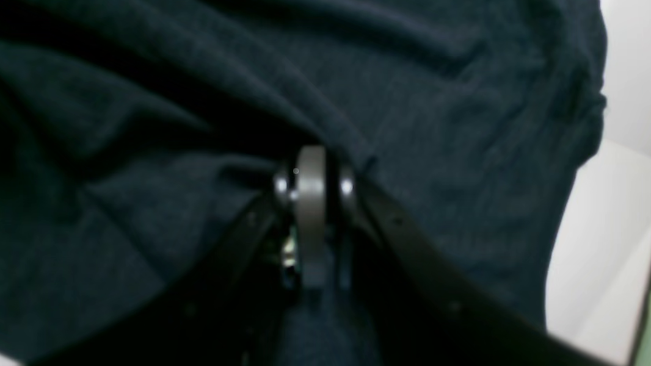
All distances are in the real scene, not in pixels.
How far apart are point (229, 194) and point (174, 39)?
0.050 m

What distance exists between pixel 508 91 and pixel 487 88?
16 millimetres

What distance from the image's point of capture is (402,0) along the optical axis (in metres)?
0.146

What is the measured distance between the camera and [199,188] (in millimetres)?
109

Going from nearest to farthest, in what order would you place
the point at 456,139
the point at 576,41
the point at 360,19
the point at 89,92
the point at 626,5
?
the point at 89,92 → the point at 360,19 → the point at 456,139 → the point at 576,41 → the point at 626,5

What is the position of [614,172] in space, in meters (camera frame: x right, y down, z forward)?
(0.204, -0.007, 0.235)

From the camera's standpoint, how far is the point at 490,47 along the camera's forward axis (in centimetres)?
16.8

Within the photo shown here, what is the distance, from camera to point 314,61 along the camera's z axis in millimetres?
127

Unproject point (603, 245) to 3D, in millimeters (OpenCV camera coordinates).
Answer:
(191, 43, 225)

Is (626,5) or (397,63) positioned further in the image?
(626,5)

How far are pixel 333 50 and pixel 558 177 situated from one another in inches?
5.95

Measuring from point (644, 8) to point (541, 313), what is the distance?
265 mm

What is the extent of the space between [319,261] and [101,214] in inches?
2.63

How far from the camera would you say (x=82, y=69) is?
0.096m

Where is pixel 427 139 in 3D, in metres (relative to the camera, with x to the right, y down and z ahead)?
(0.044, -0.019, 0.146)

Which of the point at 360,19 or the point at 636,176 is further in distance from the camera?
the point at 636,176

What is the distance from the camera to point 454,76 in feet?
0.514

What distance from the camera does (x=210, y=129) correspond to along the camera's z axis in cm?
11.2

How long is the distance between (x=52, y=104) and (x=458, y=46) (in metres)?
0.155

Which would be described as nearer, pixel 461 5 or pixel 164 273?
pixel 164 273

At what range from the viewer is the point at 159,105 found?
10.4 cm

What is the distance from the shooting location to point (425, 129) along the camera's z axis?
5.76 inches

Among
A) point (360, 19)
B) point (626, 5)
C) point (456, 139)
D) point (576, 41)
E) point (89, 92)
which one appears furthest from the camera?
point (626, 5)
